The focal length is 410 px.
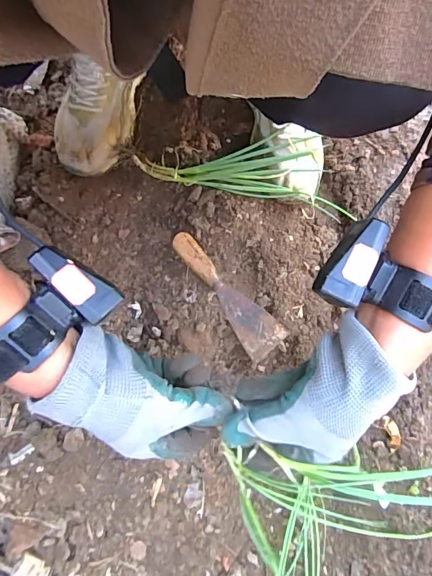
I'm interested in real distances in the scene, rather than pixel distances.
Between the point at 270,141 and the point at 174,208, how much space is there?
161 mm

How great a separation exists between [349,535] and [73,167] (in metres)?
0.60

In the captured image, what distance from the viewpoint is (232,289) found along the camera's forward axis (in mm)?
549

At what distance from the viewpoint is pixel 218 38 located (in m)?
0.16

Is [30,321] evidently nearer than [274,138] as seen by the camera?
Yes

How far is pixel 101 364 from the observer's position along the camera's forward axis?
1.049 ft

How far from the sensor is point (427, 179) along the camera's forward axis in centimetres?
28.5

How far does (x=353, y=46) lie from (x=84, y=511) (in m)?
0.57

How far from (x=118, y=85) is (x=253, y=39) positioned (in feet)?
1.51

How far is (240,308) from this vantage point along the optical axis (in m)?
0.54

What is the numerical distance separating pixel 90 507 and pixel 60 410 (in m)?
0.28

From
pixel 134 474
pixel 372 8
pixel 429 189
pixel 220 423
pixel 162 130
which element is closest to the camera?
pixel 372 8

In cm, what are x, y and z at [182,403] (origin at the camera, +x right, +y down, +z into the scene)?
(-2.4, 9.1, 34.4)

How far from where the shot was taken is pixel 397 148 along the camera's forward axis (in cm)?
57.9

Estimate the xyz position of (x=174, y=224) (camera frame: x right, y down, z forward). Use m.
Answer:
(-0.053, -0.091, 0.576)

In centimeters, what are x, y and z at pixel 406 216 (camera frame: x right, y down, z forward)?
(14.4, -5.5, 29.2)

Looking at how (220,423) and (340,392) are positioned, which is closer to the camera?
(340,392)

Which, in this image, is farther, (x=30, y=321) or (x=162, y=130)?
(x=162, y=130)

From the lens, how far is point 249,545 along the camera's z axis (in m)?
0.55

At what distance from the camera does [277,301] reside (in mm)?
540

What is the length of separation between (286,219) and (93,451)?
387mm

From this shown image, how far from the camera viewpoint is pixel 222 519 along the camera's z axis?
531mm

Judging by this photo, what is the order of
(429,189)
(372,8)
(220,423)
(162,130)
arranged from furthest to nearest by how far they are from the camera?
1. (162,130)
2. (220,423)
3. (429,189)
4. (372,8)
